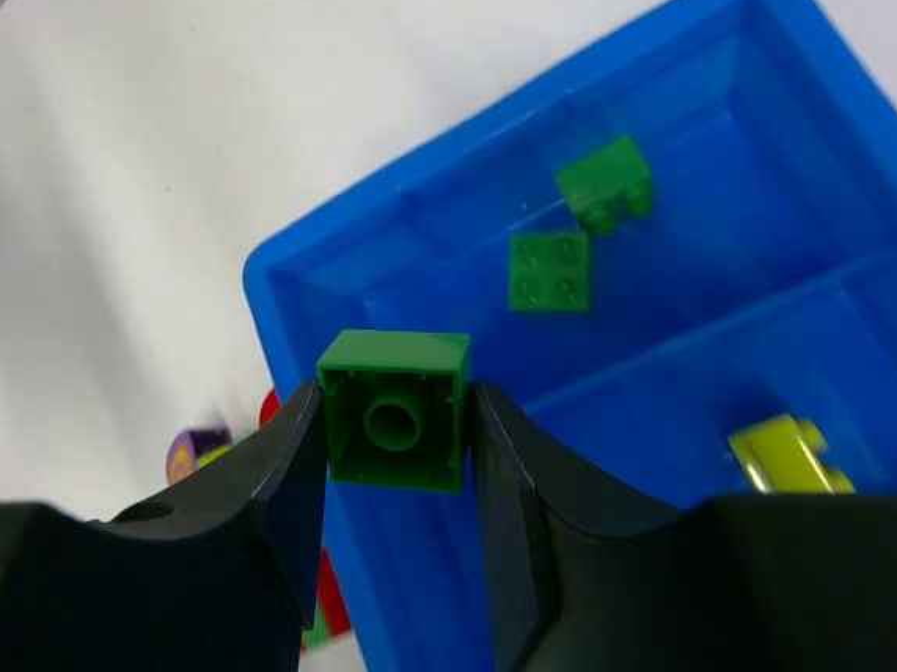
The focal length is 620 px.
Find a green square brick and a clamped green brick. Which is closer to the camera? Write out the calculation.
Green square brick: pixel (549, 262), depth ≈ 24.4 cm
Clamped green brick: pixel (395, 385), depth ≈ 13.8 cm
Compare the depths: 13.8 < 24.4
Answer: clamped green brick
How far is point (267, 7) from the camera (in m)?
0.35
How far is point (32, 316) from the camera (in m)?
0.39
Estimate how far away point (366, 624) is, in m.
0.19
